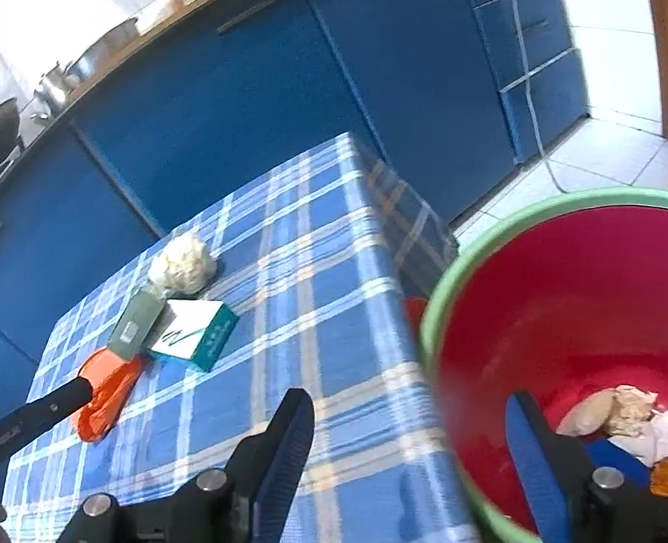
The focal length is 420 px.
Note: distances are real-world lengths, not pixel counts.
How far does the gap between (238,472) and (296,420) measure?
2.6cm

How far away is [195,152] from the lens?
0.701m

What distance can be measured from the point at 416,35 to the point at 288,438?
0.908 m

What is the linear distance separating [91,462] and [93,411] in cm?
4.7

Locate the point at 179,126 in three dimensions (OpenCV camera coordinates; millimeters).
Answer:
(-280, -252, 667)

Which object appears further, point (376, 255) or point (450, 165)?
point (450, 165)

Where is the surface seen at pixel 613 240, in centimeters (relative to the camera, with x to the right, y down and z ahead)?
(19.9, -2.5, 25.0)

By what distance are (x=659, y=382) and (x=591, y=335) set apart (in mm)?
103

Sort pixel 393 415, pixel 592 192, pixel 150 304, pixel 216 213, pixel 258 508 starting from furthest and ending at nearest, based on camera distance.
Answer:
pixel 216 213
pixel 150 304
pixel 592 192
pixel 393 415
pixel 258 508

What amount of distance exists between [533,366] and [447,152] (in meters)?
0.750

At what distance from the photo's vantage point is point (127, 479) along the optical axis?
9.89 inches

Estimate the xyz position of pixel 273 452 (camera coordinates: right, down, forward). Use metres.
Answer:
(-0.015, 0.040, 0.088)

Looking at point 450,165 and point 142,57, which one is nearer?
point 142,57

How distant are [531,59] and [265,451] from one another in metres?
1.206

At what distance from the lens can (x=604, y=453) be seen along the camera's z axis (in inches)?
11.31

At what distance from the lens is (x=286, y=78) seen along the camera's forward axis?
0.720 metres

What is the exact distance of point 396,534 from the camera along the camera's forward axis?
14.3 cm

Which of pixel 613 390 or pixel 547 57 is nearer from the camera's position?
pixel 613 390

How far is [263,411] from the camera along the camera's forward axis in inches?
9.02

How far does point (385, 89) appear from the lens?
820 millimetres

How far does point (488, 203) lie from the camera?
110.3 cm

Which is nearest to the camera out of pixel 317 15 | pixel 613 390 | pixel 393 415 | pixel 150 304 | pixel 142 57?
pixel 393 415

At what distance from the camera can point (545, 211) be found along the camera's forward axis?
0.843 feet
